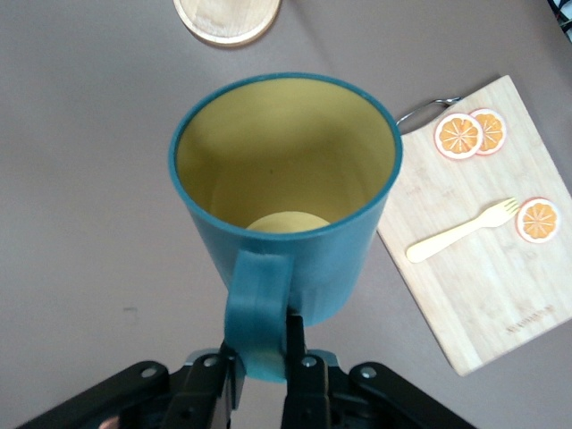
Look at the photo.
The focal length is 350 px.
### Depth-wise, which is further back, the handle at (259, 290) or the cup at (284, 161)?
The more distant is the cup.

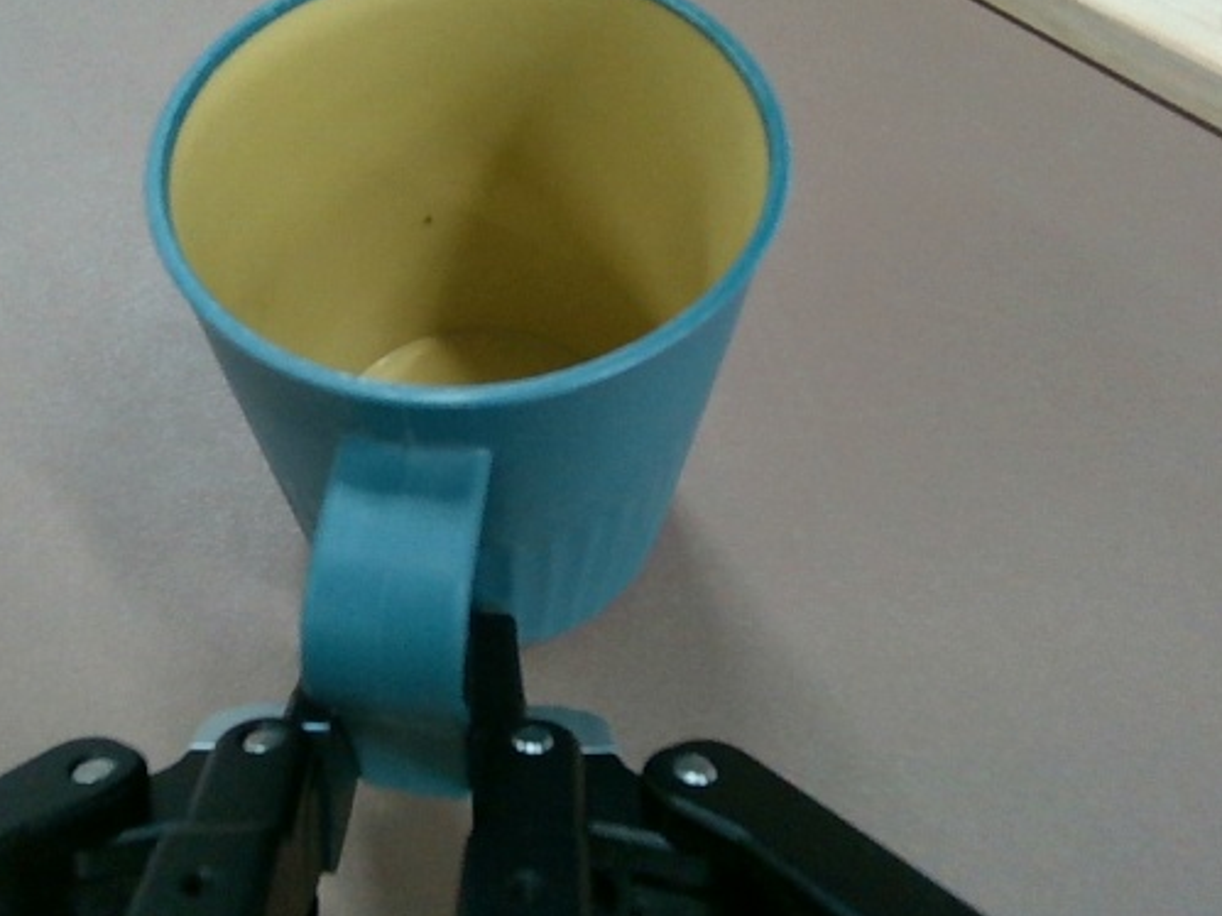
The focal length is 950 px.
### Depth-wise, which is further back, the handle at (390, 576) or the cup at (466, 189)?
The more distant is the cup.

